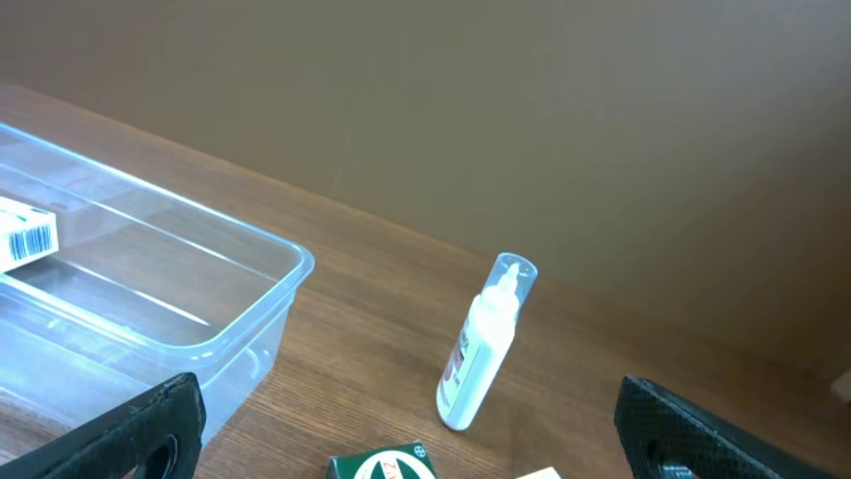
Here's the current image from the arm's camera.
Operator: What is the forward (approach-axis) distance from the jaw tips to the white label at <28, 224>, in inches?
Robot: 8.5
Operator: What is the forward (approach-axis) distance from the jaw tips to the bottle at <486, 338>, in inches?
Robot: 6.6
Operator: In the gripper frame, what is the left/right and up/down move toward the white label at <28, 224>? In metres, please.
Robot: left 0.289, then down 0.050
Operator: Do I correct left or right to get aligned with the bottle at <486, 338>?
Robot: right
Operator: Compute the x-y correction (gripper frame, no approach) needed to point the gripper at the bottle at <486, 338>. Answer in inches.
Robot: right 1.7, then down 4.5
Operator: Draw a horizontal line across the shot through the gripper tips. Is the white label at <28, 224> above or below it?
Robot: above
